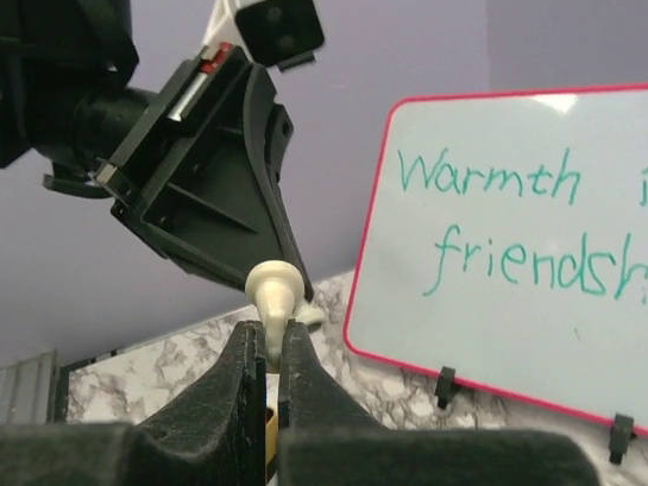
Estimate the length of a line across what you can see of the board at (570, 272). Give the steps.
Physical size ≈ 29.9 cm
Opposite edges: (570, 90), (570, 412)
Apparent size = 412 - 90 = 322 px
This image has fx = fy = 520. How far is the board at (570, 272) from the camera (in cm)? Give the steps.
Distance from the camera = focal length × physical size / apparent size = 520 × 29.9 / 322 = 48.3 cm
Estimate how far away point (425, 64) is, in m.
0.749
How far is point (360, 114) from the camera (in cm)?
74.6
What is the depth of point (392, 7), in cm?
70.1
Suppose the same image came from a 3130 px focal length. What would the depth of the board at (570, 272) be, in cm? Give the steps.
Distance from the camera = focal length × physical size / apparent size = 3130 × 29.9 / 322 = 290.6 cm
